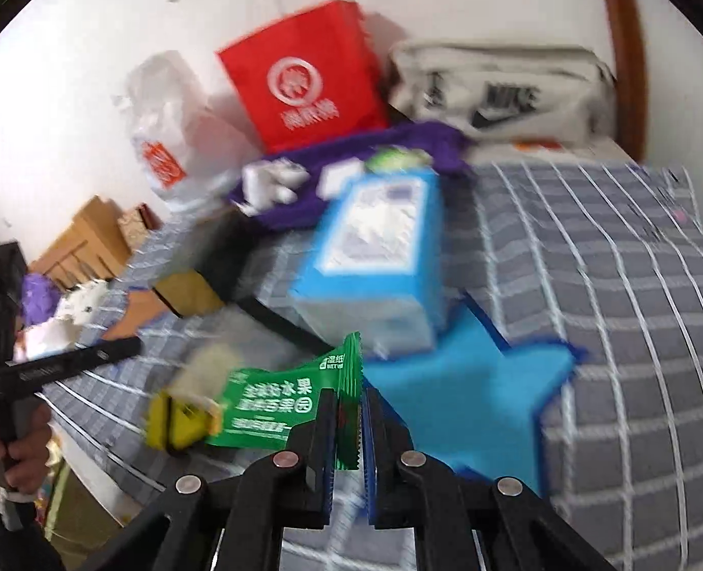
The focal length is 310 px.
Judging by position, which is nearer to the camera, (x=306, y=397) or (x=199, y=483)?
(x=199, y=483)

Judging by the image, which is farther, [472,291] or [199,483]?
[472,291]

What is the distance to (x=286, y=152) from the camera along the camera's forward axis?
511 mm

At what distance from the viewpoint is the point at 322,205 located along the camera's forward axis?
336 millimetres

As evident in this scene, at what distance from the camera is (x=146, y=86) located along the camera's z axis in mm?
372

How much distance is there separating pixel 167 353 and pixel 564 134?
61.1cm

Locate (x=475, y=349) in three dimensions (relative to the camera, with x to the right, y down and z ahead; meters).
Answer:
(0.083, 0.041, 0.195)

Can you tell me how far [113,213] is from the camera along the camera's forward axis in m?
0.840

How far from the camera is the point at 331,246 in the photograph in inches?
8.95

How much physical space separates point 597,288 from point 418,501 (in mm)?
224

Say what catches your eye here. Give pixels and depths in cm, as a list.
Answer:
- blue paper star [470,404]: 16.8 cm
- green wet-wipe pack [272,404]: 14.2 cm

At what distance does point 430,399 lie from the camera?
18.0 centimetres

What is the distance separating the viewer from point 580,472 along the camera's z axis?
113 mm

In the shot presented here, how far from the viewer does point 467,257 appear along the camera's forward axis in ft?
0.853

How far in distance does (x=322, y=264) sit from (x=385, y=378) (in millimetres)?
88

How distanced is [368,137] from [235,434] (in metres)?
0.460

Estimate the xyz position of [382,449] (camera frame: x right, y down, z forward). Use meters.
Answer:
(0.009, 0.046, 0.079)

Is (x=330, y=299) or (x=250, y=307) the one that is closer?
(x=330, y=299)
